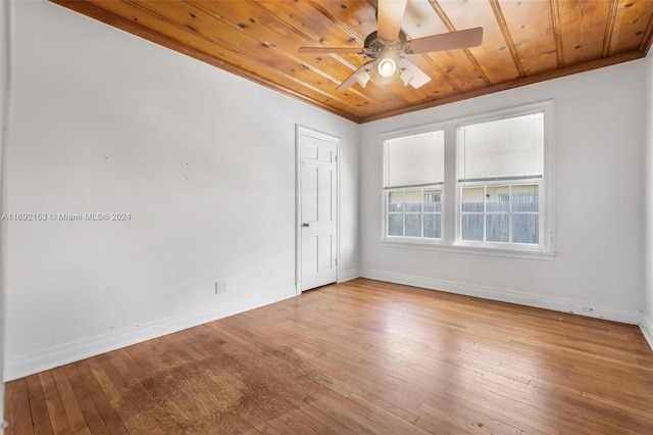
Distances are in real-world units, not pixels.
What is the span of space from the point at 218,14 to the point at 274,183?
1873 millimetres

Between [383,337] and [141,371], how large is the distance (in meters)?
1.98

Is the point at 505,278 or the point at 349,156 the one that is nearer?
the point at 505,278

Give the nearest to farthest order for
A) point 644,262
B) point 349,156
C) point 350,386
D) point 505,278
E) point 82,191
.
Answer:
point 350,386 < point 82,191 < point 644,262 < point 505,278 < point 349,156

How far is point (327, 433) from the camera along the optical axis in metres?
1.64

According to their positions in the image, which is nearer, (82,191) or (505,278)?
(82,191)

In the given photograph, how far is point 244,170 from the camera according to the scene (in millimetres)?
3541

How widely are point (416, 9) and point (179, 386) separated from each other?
333 cm

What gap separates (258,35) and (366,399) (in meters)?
3.07

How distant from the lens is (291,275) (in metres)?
4.10

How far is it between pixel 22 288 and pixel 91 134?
4.12 feet

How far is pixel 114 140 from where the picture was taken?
8.46ft

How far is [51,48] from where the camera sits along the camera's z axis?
229cm

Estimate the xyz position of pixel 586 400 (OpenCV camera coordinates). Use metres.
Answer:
(1.62, 1.14, 1.88)

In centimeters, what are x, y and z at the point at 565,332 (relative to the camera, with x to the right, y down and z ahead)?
(228, 110, 288)

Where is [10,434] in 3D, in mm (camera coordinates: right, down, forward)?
(-1692, 1162, 1617)

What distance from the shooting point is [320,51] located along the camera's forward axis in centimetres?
238

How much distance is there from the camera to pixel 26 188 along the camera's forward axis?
220 cm

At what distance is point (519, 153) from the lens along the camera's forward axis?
3738mm

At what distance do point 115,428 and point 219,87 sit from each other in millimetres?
3050

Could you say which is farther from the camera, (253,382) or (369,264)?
(369,264)

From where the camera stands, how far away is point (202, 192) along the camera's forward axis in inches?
124

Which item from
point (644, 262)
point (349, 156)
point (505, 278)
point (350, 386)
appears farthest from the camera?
point (349, 156)
